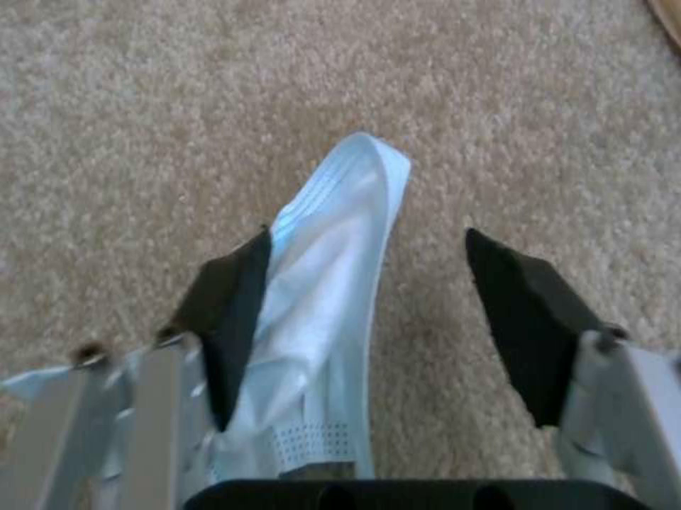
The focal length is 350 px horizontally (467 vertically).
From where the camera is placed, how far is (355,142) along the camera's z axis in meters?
0.140

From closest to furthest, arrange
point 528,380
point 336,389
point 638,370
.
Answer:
point 638,370
point 528,380
point 336,389

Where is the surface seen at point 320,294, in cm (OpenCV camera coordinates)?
(-0.8, 1.2, 12.5)

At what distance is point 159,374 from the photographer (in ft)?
0.219

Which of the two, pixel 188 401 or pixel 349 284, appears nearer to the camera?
pixel 188 401

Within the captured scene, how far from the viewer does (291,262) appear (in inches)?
5.07

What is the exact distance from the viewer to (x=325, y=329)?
0.402 ft

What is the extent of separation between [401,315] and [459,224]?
4.0cm

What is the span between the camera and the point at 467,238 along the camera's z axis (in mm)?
123

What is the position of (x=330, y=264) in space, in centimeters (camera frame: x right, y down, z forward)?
(-0.4, 0.3, 12.8)

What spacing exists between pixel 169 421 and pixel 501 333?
0.290 ft

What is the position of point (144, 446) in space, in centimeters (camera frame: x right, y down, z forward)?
(-3.4, 2.5, 5.8)

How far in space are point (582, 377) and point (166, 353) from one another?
8.9 centimetres

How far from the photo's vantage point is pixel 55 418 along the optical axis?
0.201 ft

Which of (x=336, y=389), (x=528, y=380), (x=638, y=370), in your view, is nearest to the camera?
(x=638, y=370)

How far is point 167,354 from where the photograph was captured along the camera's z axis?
0.228 ft

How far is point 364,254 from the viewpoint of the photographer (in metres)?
0.131

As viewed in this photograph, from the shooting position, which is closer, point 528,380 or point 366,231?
point 528,380

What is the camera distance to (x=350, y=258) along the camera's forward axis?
0.424ft

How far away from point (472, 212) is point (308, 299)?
78mm

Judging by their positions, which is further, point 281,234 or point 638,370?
point 281,234

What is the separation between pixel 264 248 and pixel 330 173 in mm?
39

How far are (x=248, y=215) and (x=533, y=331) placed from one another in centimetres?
10.9
